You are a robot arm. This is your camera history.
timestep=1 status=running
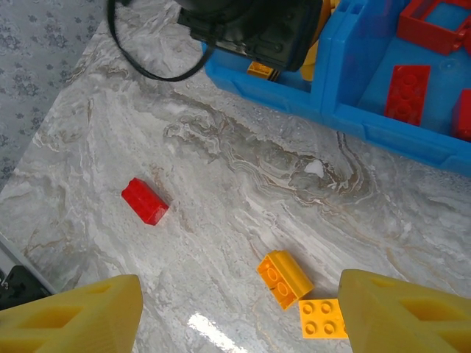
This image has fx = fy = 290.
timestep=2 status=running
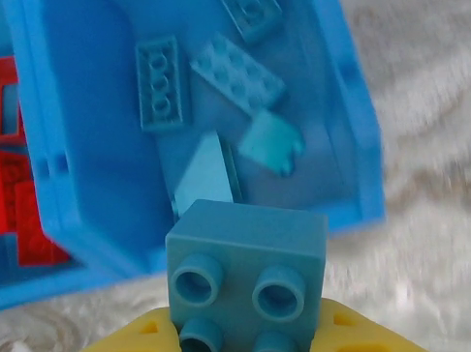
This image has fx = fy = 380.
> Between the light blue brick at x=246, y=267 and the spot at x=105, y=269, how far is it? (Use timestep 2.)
About 169 millimetres, straight-line.
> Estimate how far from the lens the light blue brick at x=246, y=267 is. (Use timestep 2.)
Approximately 72 millimetres.
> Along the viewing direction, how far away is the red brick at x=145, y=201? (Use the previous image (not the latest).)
368 millimetres or so.
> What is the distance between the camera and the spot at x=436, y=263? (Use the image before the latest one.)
Somewhere near 246 millimetres.
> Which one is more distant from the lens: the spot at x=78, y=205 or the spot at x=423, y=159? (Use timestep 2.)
The spot at x=423, y=159 is more distant.
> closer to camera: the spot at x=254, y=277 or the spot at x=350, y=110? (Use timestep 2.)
Looks like the spot at x=254, y=277.
